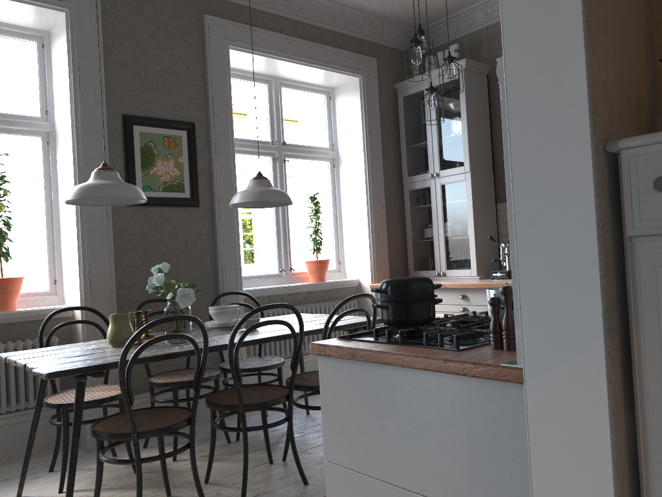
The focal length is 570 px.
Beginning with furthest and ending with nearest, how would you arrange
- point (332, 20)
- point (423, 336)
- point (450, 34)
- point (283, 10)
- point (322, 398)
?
point (450, 34) > point (332, 20) > point (283, 10) > point (322, 398) > point (423, 336)

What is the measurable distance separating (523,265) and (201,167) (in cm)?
344

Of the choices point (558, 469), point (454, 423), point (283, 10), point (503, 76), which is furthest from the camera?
point (283, 10)

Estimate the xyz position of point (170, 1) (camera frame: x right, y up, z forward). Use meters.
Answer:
(-1.33, 1.77, 4.11)

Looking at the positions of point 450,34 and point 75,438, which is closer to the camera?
point 75,438

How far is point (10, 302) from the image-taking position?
351 cm

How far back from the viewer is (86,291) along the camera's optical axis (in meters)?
3.61

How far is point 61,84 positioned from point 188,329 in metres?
2.03

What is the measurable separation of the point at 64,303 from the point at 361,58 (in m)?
3.26

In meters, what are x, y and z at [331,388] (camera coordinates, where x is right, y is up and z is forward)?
(-0.07, -0.42, 1.70)

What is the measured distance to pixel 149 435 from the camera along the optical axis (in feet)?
7.73

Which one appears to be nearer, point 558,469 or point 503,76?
point 558,469

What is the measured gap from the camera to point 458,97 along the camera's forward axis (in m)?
5.02

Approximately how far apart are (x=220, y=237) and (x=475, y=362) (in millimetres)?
3221

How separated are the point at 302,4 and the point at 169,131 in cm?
170

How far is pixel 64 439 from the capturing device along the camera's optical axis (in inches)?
116

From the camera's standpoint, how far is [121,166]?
12.5ft

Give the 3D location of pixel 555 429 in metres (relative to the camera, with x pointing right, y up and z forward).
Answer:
(0.39, -0.35, 1.11)

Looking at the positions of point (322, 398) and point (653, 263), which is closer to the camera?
point (653, 263)

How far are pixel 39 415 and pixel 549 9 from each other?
2.97 meters

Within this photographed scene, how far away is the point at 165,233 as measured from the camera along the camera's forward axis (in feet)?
13.1

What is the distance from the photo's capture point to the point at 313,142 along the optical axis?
9946mm

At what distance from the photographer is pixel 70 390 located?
3.29 m
